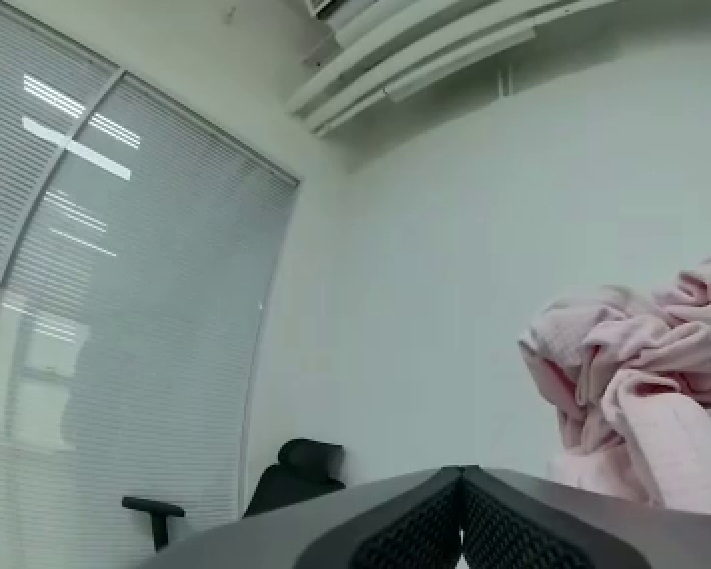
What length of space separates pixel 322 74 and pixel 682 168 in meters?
1.69

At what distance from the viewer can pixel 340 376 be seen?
1.35m

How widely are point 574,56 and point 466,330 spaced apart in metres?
1.43

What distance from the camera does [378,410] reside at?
111.3 cm

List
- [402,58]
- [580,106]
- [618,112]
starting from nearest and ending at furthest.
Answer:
[618,112]
[580,106]
[402,58]

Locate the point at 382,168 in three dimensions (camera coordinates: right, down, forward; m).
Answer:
(0.133, -0.680, 1.757)

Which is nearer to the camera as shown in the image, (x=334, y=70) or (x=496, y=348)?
(x=496, y=348)

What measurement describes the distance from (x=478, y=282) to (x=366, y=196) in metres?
0.99

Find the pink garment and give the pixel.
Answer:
(682, 354)

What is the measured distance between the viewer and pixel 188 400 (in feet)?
4.06

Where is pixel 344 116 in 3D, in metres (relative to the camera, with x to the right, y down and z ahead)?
(-0.106, -0.976, 1.732)

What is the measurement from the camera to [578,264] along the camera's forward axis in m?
0.72

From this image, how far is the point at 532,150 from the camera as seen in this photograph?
100.6 centimetres

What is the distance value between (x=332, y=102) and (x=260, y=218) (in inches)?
29.92

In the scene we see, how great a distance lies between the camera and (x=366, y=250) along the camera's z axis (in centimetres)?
154.4

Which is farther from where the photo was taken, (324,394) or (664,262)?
(324,394)

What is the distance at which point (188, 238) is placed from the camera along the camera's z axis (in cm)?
138.3

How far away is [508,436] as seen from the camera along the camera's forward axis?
70.4 centimetres
